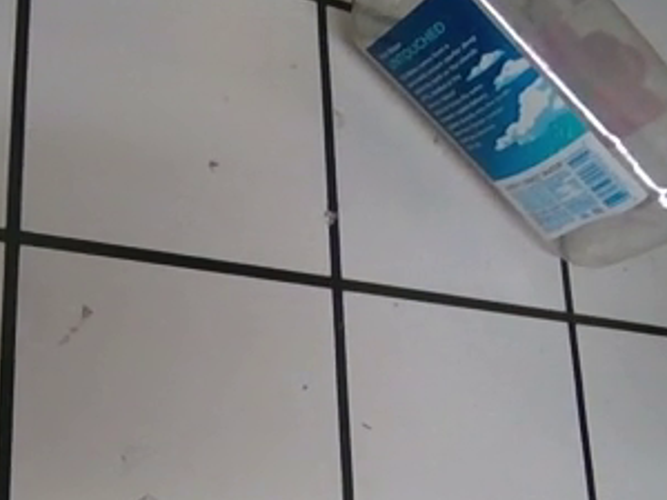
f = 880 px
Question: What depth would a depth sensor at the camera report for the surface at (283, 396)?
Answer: 24.9 cm

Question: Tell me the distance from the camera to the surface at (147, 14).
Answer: 26.4 cm

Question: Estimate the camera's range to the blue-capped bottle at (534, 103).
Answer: 28.6 cm

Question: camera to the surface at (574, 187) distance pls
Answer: 30.0 cm

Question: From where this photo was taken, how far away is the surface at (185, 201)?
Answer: 25.1 cm

